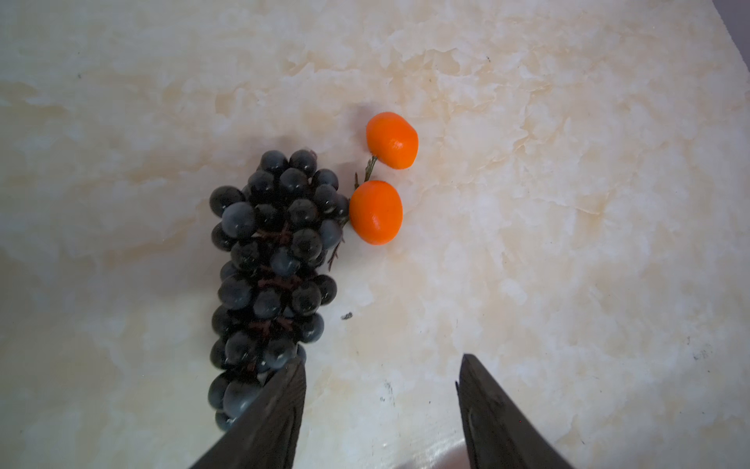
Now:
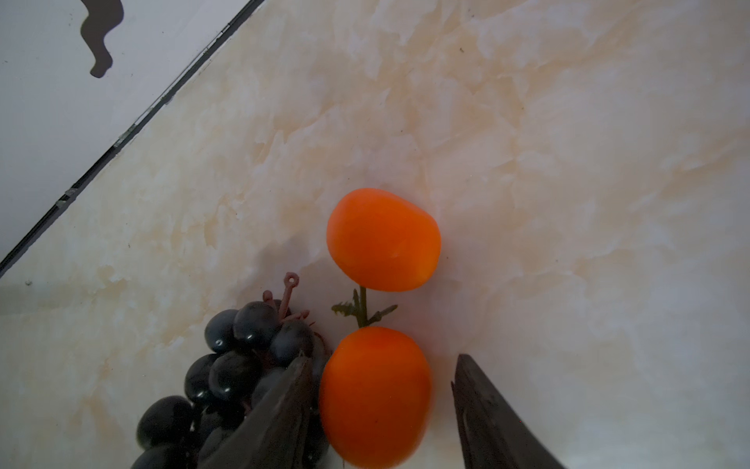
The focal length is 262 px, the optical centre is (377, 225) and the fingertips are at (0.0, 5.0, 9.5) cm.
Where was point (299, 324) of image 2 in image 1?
[333, 172]
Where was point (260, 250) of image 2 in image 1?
[280, 134]
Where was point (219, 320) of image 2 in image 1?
[274, 154]
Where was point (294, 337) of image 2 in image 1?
[333, 175]
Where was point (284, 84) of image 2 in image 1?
[320, 36]
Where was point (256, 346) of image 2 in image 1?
[308, 173]
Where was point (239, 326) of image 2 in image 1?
[294, 160]
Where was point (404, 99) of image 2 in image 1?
[399, 87]
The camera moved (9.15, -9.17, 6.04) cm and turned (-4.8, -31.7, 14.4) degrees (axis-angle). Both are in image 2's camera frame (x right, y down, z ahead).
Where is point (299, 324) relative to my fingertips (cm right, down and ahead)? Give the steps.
Match in image 1: (333, 172)
Lens distortion: small
Corrected for the turn = (333, 172) rotated by (4.8, 31.7, -14.4) degrees = (466, 139)
Shift in y = 139 − 324 = -185 px
Pixels from centre = 139 − 225 = -86 px
Depth = (focal length × move down − pixels from centre × move ahead) / shift = (262 × (-9.17) − (-86) × 6.04) / (-185) = (-2402.54 − (-519.44)) / (-185) = -1883.1 / (-185) = 10.2 cm
Right of the camera ≈ -3.1 cm
Down from the camera ≈ 3.6 cm
From the fingertips = (right, down, depth) − fingertips = (-3.1, 3.6, 10.2) − (0.0, 5.0, 9.5) = (-3.1, -1.4, 0.7) cm
Between the fingers? maybe
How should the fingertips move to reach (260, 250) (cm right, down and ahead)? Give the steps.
Match in image 1: (280, 134)
Lens distortion: small
Corrected for the turn = (280, 134) rotated by (4.8, 31.7, -14.4) degrees = (406, 124)
Shift in x = 406 − 260 = 146 px
Pixels from centre = 406 − 377 = 29 px
Depth = (focal length × move right − pixels from centre × move ahead) / shift = (262 × 9.15 − 29 × 6.04) / 146 = (2397.3 − 175.16) / 146 = 2222.14 / 146 = 15.2 cm
Right of the camera = (x − centre x) × depth / focal length = (260 − 377) × 15.2 / 262 = -6.8 cm
Down from the camera = (y − centre y) × depth / focal length = (250 − 225) × 15.2 / 262 = 1.5 cm
From the fingertips = (right, down, depth) − fingertips = (-6.8, 1.5, 15.2) − (0.0, 5.0, 9.5) = (-6.8, -3.5, 5.7) cm
Between the fingers? no
